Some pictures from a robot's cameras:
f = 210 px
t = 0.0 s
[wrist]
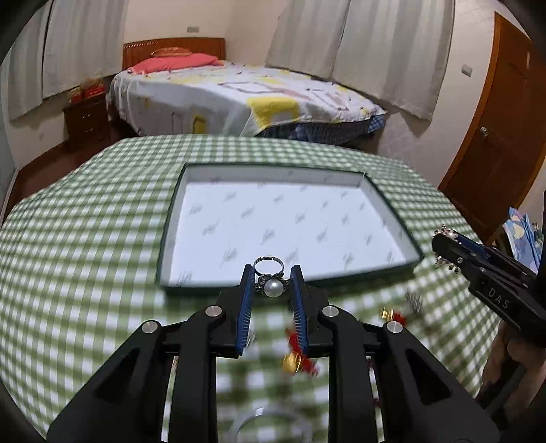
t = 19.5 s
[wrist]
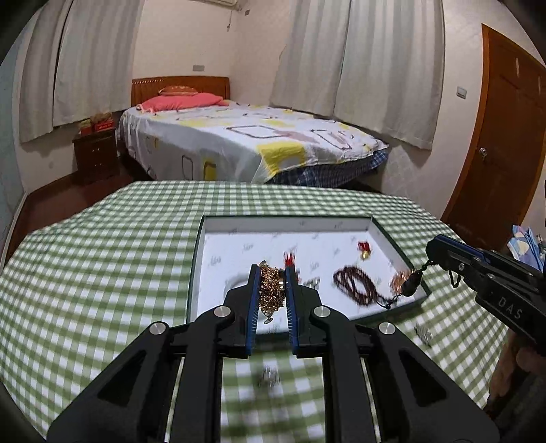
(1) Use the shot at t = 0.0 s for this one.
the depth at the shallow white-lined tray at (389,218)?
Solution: 31.4 cm or so.
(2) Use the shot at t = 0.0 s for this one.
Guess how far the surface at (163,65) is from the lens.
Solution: The depth is 132.8 cm.
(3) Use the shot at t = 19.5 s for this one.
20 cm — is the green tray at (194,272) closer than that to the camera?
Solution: Nope
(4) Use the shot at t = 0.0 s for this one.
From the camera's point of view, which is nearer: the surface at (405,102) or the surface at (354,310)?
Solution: It's the surface at (354,310).
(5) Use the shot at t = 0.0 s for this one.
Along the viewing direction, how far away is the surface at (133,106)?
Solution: 105.0 cm or so.
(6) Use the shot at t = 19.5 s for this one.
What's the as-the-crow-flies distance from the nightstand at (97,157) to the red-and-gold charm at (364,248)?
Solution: I get 218.5 cm.
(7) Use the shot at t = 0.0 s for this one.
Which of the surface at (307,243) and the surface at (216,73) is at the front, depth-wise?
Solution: That would be the surface at (307,243).
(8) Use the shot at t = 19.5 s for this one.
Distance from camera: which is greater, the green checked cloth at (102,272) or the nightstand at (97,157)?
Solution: The nightstand, I'd say.
